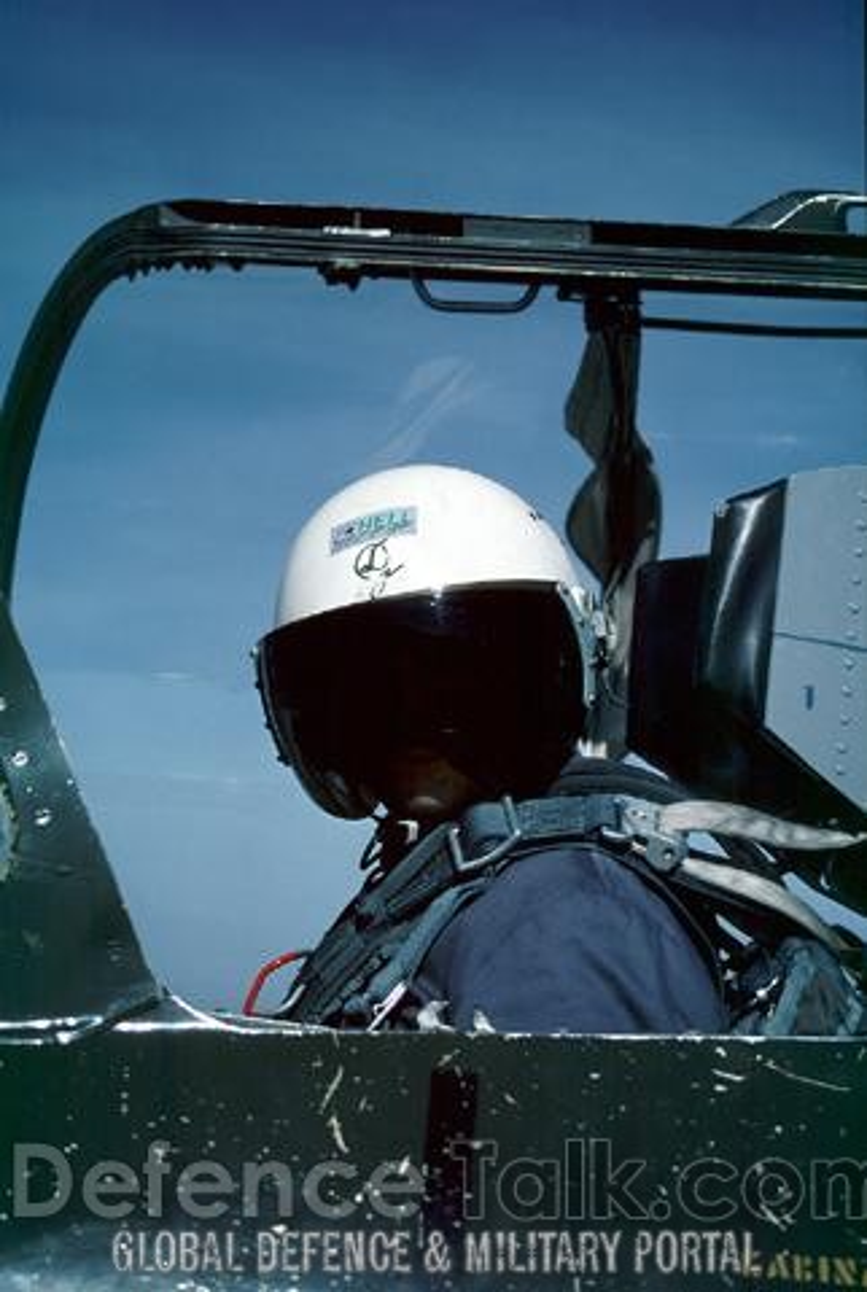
Question: What's the distance from my viewpoint to the dark tinted visor at <429, 685>?
Answer: 1.79 meters.

Question: Please tell me the depth of the white helmet as seen from the camera.
Answer: 1.80 meters.

Question: The harness buckle at <486, 833> — depth?
Answer: 1.62 meters.

Question: Compute the depth of the surface at <806, 986> in camera coordinates.
Answer: 1.54 meters.

